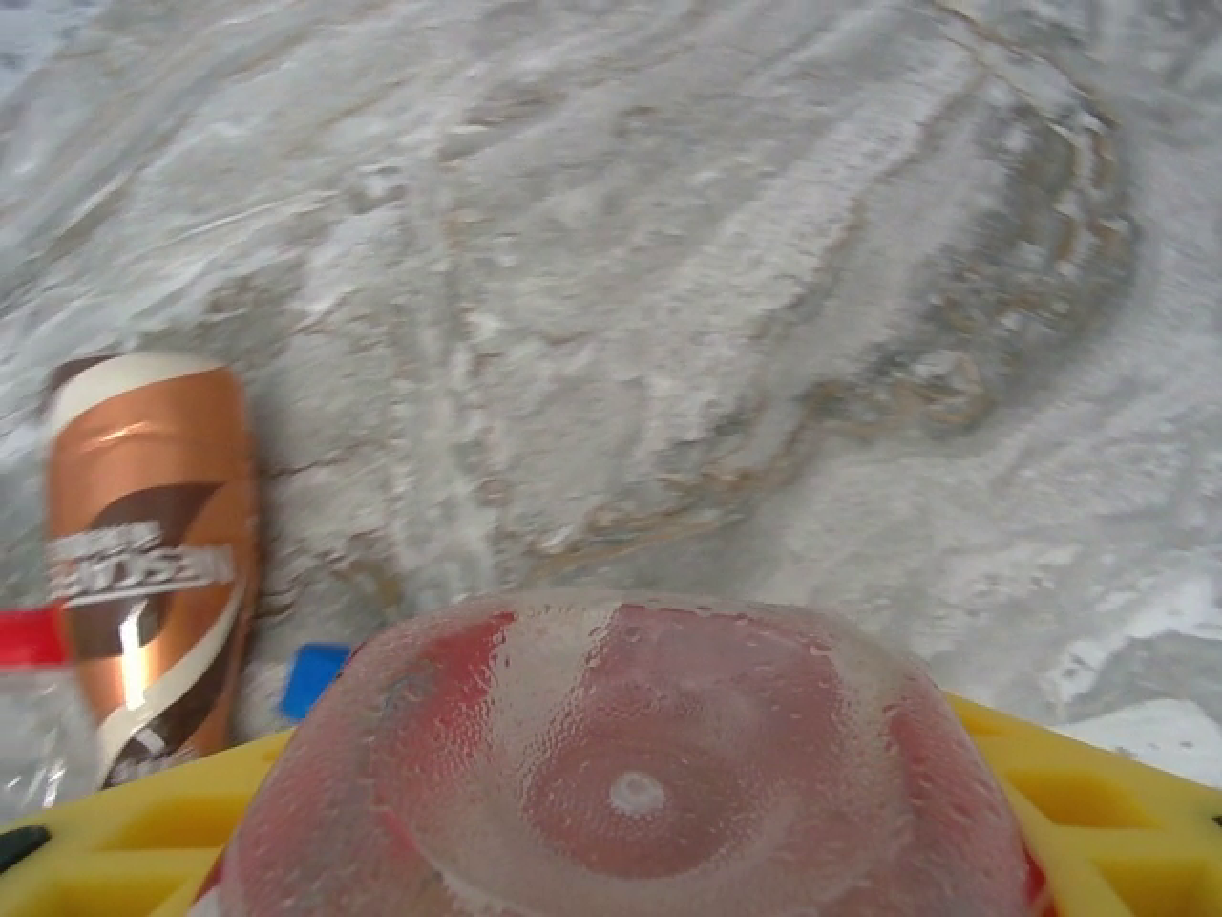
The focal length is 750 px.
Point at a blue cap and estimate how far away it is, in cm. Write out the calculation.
Pixel: (319, 660)
Endpoints: (287, 714), (329, 644)
Apparent size = sqrt((329 - 287)**2 + (714 - 644)**2) = 82 px
Real size ~ 2.1 cm
Depth = focal length * real size / apparent size = 750 * 2.1 / 82 = 19.2 cm
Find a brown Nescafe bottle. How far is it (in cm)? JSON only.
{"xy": [149, 482], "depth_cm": 22.2}
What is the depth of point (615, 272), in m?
0.25
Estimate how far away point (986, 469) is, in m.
0.20
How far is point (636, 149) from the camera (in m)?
0.25
